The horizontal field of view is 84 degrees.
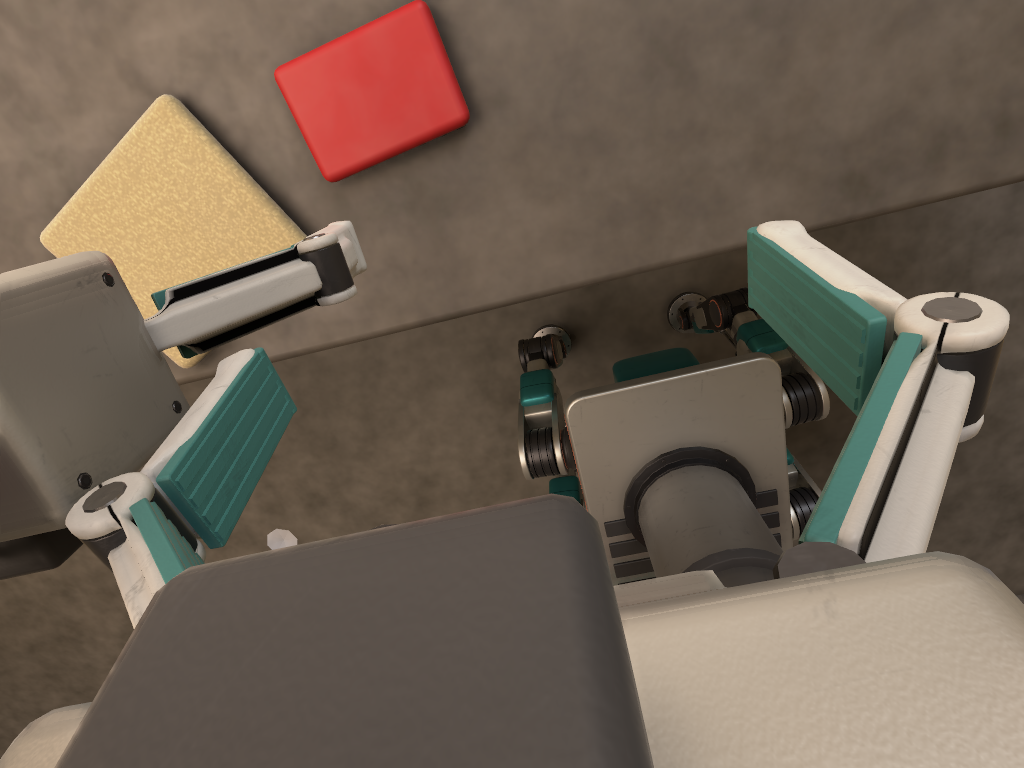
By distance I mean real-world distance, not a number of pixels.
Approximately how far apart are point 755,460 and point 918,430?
2.637 feet

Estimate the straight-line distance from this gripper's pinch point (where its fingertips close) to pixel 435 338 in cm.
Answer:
119.5

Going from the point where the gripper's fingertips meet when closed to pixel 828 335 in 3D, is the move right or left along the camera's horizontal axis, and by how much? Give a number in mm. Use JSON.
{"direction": "right", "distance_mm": 72}

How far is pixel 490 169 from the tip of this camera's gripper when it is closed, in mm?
339

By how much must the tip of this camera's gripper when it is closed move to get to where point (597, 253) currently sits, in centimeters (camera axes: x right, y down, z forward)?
(7.7, -9.6, 32.6)

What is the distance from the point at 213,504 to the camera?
0.445ft

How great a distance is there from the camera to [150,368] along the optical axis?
0.565ft

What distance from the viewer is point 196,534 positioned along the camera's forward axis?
14.0 cm

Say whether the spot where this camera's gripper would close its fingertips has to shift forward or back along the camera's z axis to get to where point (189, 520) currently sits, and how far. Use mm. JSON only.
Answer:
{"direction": "back", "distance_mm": 40}

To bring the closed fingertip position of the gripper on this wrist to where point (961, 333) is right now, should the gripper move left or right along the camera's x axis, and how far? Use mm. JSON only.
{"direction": "right", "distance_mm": 80}

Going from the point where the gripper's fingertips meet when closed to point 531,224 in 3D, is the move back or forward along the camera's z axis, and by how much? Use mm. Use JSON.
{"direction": "forward", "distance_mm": 316}

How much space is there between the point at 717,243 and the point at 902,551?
0.459 m

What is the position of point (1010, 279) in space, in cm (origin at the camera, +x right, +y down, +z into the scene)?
(112.2, -23.5, 127.8)

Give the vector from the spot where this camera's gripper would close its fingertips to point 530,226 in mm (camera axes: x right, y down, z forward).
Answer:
(18, -118, 317)

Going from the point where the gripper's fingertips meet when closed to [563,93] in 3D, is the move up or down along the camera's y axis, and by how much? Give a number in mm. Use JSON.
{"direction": "up", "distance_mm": 211}

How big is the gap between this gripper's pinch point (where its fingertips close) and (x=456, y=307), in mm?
354

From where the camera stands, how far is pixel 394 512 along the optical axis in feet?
5.094

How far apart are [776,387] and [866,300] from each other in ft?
2.398

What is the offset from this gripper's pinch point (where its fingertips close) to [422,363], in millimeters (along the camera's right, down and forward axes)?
(-214, -32, 1204)

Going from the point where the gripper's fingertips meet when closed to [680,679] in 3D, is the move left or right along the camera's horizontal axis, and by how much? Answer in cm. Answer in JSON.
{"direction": "right", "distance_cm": 1.6}
